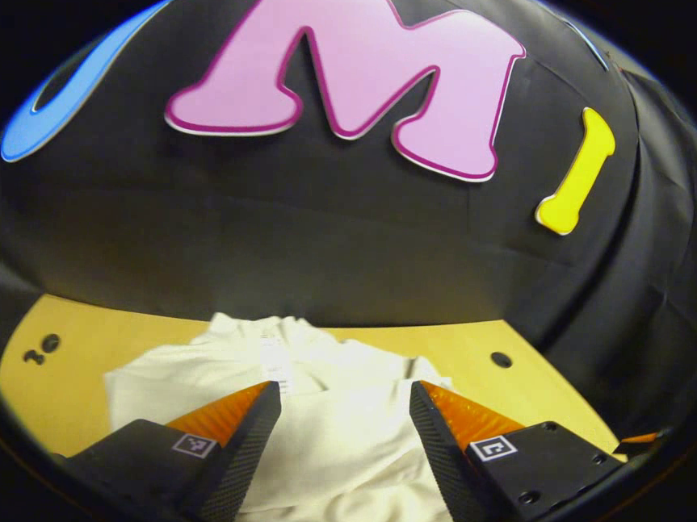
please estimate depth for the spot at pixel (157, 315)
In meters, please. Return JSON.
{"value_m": 0.33}
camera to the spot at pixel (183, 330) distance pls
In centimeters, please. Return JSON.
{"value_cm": 33}
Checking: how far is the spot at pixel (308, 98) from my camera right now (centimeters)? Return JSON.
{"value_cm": 18}
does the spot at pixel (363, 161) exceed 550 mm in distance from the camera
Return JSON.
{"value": false}
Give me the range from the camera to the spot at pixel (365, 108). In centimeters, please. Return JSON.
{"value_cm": 19}
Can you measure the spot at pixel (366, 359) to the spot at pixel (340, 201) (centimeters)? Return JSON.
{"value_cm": 26}
